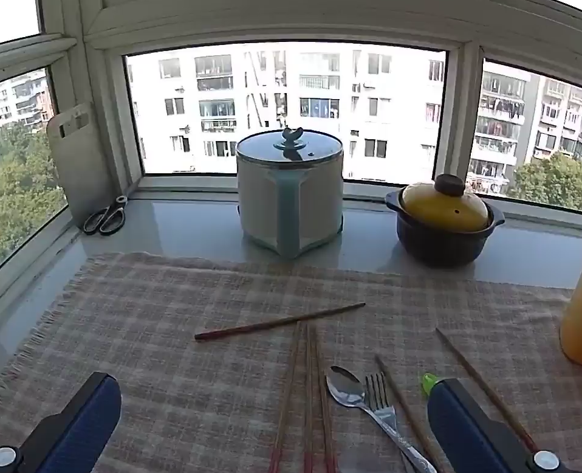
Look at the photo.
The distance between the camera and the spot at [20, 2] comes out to 47.5 cm.
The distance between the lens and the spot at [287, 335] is 45.4 cm.
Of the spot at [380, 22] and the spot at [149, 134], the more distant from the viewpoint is the spot at [149, 134].
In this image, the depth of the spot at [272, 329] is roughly 46.3 cm.
